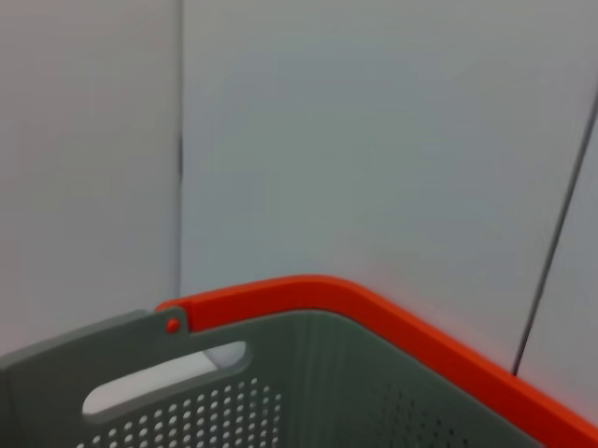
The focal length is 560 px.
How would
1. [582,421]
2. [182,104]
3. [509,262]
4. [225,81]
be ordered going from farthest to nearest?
[182,104] > [225,81] > [509,262] > [582,421]

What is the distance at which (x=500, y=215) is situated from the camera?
0.332 m

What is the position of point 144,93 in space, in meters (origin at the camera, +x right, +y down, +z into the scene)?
(-0.154, -0.127, 0.548)

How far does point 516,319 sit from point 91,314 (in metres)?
0.450

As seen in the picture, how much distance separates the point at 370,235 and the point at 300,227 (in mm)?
78

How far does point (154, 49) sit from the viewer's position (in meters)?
0.537

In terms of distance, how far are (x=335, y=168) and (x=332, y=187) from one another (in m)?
0.015

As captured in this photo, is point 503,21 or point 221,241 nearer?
point 503,21

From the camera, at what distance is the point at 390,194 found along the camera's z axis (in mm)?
392

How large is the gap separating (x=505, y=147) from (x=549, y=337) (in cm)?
11.0

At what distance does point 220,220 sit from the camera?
564mm

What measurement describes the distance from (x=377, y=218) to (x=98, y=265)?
1.077ft

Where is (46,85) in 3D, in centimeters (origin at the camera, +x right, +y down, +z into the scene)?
(-22.3, -12.2, 49.5)

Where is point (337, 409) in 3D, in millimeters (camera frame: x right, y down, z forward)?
(25, 138, 426)

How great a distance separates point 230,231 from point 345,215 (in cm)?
16.4

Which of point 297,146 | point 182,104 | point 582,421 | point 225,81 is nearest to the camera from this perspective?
point 582,421

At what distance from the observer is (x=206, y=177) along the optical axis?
1.871 feet

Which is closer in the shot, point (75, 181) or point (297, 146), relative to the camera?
point (297, 146)

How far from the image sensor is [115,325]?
0.329m

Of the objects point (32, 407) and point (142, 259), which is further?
point (142, 259)

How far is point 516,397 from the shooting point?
31.8 cm

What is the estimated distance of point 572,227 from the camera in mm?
302

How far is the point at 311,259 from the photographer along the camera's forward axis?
466 mm
